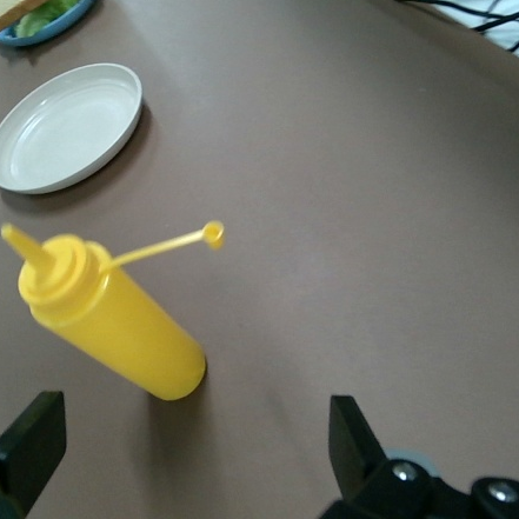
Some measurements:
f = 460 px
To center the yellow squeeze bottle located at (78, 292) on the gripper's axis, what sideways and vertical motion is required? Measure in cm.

6.0 cm left; 2.9 cm up.

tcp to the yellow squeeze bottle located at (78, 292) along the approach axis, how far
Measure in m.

0.052 m.

